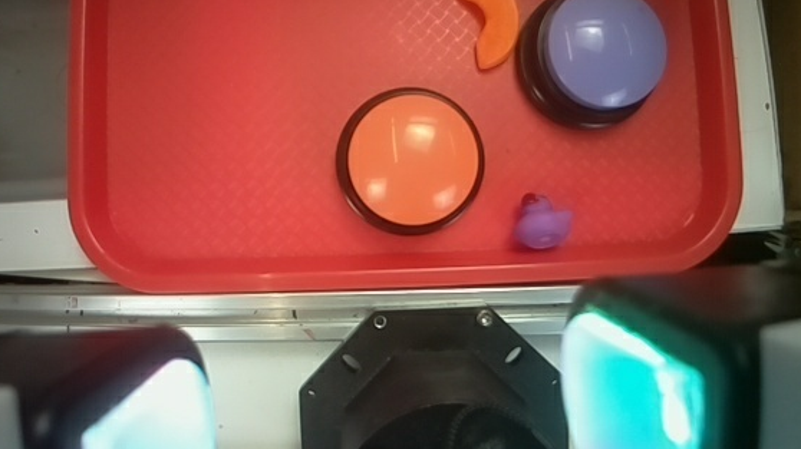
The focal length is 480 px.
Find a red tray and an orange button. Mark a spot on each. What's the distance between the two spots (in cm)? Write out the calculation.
Red tray: pixel (214, 121), depth ≈ 28.7 cm
Orange button: pixel (409, 161), depth ≈ 25.7 cm
Difference across the image ≈ 12.1 cm
Depth difference = 28.7 - 25.7 = 3.0 cm
Straight-line distance = sqrt(difference across the image^2 + depth difference^2) = sqrt(12.1^2 + 3.0^2) = 12.5 cm
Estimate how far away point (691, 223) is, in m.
0.290
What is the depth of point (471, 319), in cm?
27.1
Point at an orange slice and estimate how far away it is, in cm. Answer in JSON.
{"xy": [495, 17], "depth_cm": 28.5}
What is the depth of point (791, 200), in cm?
29.4
